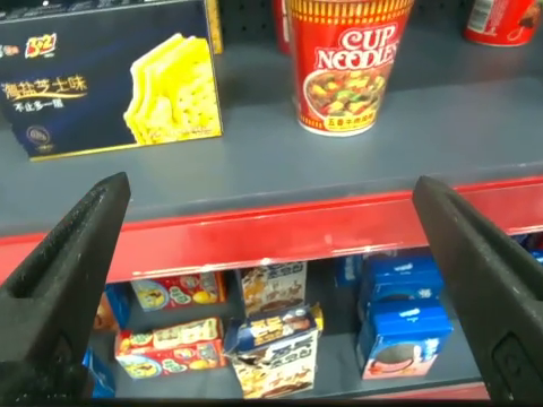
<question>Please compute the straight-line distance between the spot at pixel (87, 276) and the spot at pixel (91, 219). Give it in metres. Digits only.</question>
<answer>0.016</answer>
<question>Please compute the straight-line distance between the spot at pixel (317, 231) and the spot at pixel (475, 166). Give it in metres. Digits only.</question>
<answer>0.120</answer>
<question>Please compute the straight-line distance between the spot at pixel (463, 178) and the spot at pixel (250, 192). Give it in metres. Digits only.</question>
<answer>0.146</answer>
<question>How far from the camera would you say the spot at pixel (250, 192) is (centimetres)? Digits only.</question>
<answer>24.4</answer>
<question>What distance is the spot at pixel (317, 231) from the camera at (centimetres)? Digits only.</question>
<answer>24.8</answer>
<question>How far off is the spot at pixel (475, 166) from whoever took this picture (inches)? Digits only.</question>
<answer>10.5</answer>
